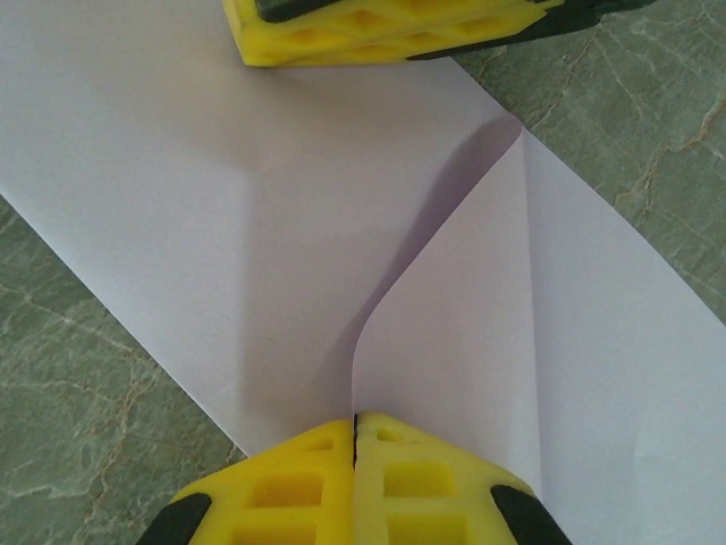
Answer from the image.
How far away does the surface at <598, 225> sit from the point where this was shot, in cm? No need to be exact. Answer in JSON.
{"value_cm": 11}
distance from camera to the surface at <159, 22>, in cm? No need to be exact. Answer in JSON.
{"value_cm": 10}
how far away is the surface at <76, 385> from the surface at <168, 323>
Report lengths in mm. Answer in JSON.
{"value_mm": 20}
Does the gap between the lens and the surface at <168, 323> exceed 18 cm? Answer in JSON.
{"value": false}
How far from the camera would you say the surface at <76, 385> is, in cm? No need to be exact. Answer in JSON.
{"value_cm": 9}
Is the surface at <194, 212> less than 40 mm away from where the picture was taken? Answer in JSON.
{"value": false}
